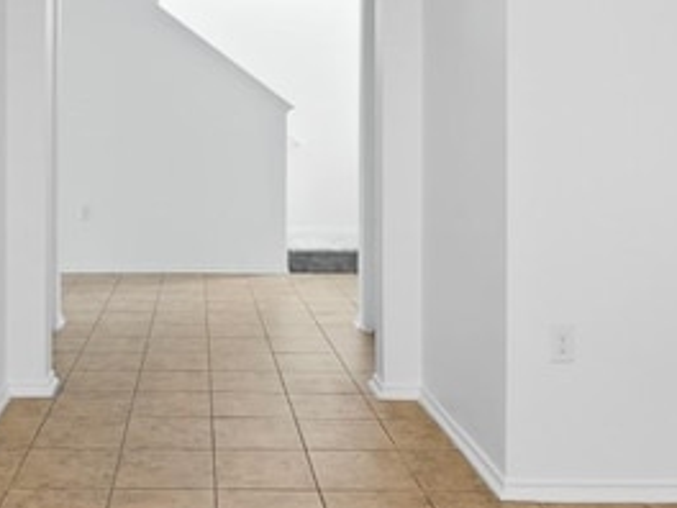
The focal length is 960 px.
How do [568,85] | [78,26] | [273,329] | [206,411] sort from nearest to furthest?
1. [568,85]
2. [206,411]
3. [273,329]
4. [78,26]

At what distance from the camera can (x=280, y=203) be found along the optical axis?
7.94 metres

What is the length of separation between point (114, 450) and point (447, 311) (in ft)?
4.64

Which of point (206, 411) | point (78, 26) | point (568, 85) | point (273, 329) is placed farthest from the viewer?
point (78, 26)

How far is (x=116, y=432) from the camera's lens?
12.3 ft

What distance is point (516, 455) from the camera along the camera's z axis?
331 cm

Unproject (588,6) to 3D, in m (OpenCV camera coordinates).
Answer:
(0.78, -0.79, 3.17)

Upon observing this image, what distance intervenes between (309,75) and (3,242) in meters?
6.39

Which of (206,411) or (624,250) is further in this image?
(206,411)

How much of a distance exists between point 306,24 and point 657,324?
7.26 m

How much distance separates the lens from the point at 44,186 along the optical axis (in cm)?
411

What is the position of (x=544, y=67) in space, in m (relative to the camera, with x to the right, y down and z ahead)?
(0.65, -0.60, 3.17)

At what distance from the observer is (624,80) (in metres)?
3.22

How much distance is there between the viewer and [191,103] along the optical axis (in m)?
7.74

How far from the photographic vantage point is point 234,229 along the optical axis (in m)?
7.91

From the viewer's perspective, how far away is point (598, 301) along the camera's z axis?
330 cm

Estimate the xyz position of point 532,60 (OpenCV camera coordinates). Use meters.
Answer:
(0.61, -0.62, 3.16)

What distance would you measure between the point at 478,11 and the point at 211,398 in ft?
6.59

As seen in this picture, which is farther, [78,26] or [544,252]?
[78,26]

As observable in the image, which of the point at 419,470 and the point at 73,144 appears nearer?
the point at 419,470

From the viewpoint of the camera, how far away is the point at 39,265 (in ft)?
13.5

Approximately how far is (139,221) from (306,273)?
4.76ft

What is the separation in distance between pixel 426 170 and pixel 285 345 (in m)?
1.62
